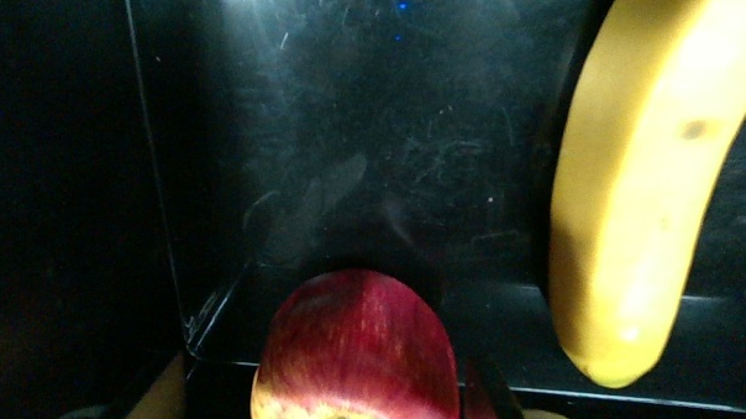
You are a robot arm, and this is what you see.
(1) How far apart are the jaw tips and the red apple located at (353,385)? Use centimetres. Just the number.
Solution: 3.2
